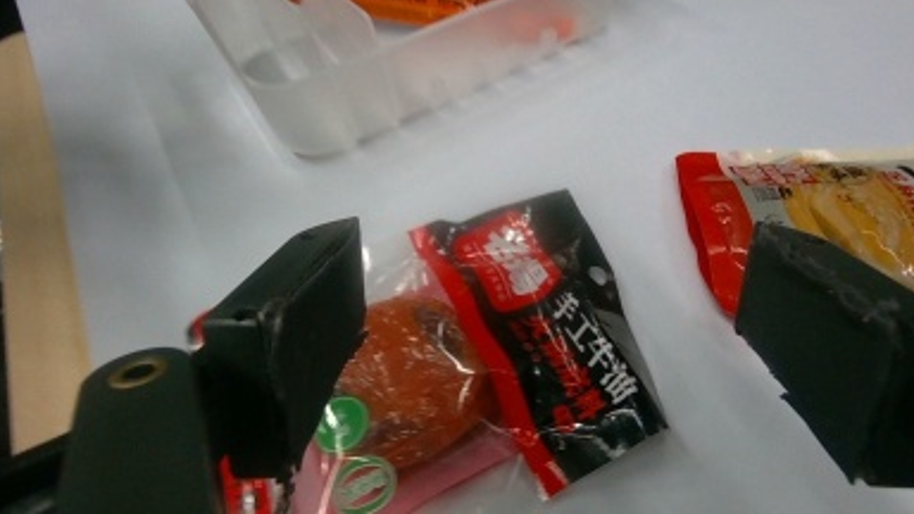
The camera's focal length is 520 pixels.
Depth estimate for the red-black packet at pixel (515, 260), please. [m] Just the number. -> 0.205
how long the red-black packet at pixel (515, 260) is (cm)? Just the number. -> 10.4
